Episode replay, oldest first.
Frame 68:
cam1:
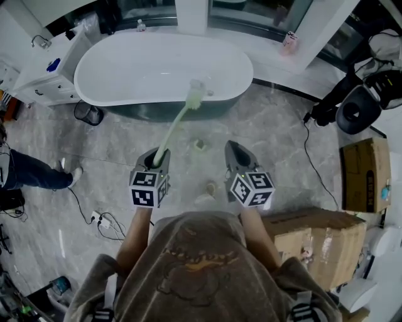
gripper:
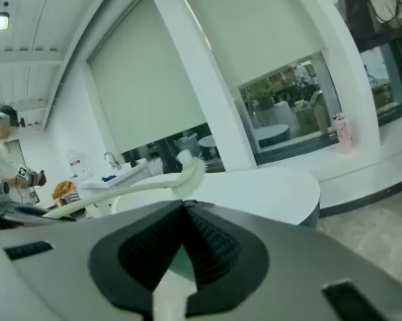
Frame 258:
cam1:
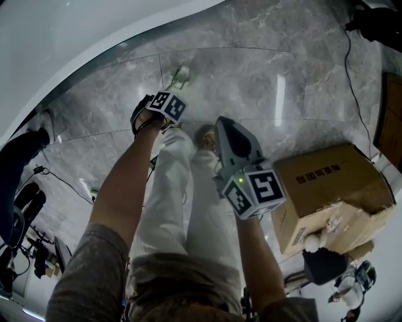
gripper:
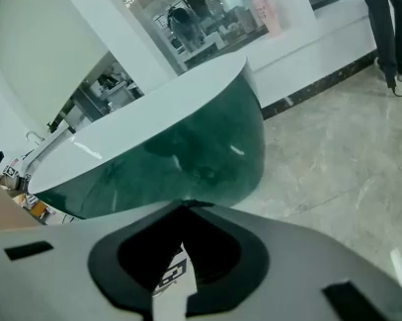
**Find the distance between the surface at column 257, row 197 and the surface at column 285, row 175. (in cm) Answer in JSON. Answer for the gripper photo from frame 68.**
{"answer_cm": 24.3}

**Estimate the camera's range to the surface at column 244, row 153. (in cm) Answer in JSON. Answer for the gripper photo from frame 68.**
{"answer_cm": 106.7}

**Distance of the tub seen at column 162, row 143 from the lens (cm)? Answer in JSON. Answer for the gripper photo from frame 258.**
{"answer_cm": 33.1}

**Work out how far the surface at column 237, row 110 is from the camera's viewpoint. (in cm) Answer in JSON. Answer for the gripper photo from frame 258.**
{"answer_cm": 35.2}

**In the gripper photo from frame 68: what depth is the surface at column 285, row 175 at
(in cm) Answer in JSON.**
{"answer_cm": 89.4}

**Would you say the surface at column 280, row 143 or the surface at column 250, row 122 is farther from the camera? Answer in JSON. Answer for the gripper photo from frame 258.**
{"answer": "surface at column 280, row 143"}

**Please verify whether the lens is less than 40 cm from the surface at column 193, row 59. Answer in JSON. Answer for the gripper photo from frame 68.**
{"answer": false}

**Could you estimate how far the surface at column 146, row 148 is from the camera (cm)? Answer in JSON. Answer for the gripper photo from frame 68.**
{"answer_cm": 193.7}

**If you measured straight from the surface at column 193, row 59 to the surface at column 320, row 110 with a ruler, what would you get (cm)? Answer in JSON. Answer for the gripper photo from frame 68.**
{"answer_cm": 110.4}

